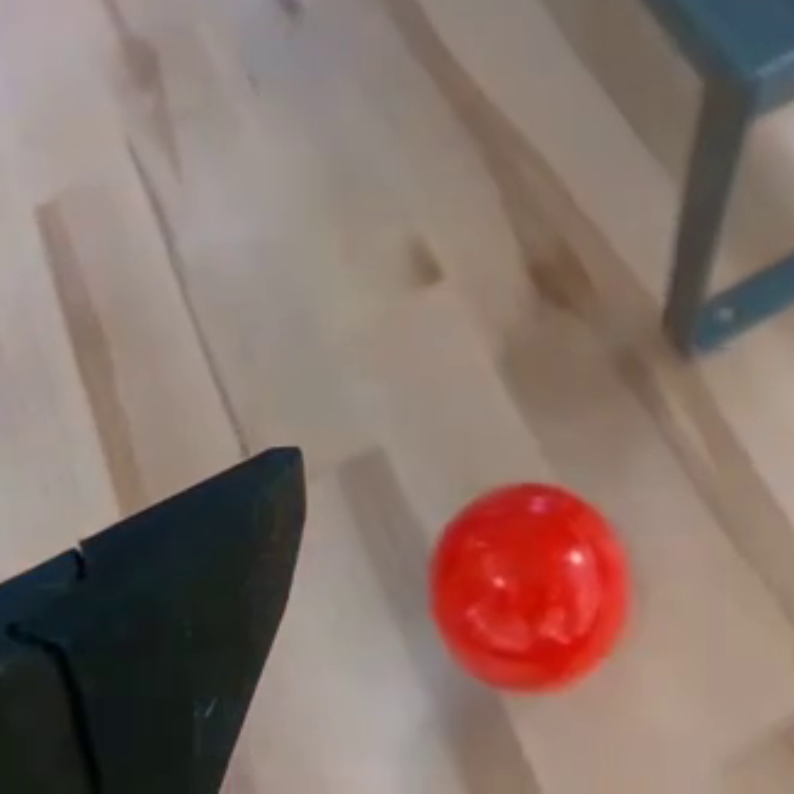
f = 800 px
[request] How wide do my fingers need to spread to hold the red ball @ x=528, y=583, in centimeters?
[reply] 5.2cm
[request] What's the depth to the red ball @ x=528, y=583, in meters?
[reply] 0.198m
